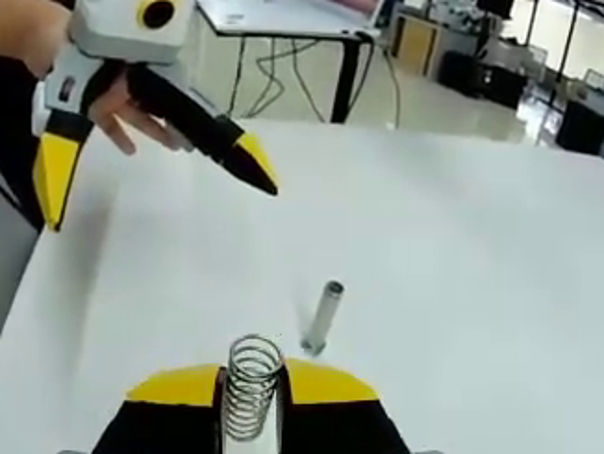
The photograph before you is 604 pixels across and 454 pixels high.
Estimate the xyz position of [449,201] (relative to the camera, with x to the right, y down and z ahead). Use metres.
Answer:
(0.189, -0.030, 0.476)

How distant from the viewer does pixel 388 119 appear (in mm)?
3011

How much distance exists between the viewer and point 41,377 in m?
0.189

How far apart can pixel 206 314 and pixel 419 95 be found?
4055 mm

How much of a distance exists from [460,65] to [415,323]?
15.479 feet

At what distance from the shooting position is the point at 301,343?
262 mm

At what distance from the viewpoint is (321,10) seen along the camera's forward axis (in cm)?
68.5

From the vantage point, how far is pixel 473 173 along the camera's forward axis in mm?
570

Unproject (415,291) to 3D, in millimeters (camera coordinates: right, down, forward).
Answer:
(99, 56, 327)

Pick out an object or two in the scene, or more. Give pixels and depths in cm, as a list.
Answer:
- metal pin [323,314]: 23.6 cm
- spring [256,384]: 11.5 cm

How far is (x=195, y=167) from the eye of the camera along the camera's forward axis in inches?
16.94

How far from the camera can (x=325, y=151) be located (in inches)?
20.78

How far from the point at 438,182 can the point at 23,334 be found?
0.498 m

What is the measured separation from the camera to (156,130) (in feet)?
0.952

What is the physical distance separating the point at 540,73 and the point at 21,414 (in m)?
5.827

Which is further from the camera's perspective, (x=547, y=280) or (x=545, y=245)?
(x=545, y=245)

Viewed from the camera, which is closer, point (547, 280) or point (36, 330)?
point (36, 330)

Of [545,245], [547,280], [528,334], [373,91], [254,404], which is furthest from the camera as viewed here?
[373,91]
